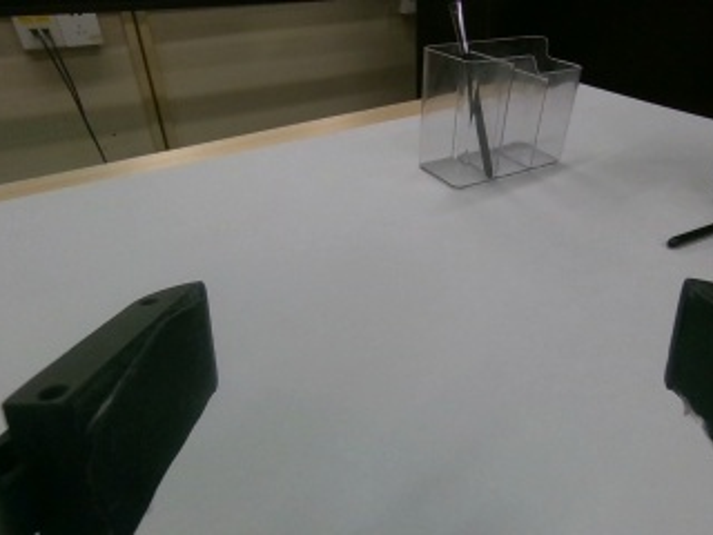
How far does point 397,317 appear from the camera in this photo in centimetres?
26.5

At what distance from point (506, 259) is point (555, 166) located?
0.565 feet

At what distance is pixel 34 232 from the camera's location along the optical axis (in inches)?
13.49

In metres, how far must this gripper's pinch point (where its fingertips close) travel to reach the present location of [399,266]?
0.195

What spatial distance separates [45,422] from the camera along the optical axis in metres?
0.056

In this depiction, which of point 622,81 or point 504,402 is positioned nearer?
point 504,402

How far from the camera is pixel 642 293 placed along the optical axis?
0.279 m

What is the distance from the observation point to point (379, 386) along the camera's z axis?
0.743 ft

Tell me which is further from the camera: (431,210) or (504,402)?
(431,210)

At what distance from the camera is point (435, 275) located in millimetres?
297

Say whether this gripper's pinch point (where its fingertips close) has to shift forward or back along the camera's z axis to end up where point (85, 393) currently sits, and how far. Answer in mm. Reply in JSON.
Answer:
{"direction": "back", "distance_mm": 54}

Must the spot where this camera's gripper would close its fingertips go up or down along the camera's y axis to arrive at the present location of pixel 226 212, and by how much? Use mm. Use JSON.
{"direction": "up", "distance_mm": 48}

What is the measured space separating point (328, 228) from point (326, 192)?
0.183 feet

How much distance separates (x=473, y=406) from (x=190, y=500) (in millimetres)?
121

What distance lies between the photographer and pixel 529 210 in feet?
1.189

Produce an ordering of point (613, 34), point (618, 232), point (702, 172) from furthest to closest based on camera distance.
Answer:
point (613, 34)
point (702, 172)
point (618, 232)

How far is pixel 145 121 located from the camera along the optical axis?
54.90 inches

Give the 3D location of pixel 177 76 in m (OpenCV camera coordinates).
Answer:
(-0.495, -0.531, 1.383)

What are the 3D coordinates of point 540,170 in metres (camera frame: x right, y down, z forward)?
(0.166, -0.087, 0.423)

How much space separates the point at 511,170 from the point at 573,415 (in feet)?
0.835

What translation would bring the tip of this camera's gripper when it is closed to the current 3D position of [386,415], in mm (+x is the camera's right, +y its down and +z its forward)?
(-5, 58, 100)

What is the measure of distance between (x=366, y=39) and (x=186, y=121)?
661 mm

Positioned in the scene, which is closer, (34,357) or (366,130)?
(34,357)

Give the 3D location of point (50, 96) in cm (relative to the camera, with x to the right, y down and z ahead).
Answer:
(-74.6, -41.8, 123.7)

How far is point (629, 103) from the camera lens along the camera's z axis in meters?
0.582

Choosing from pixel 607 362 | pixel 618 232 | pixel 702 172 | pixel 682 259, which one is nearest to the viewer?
pixel 607 362

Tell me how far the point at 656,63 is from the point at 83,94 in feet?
4.383
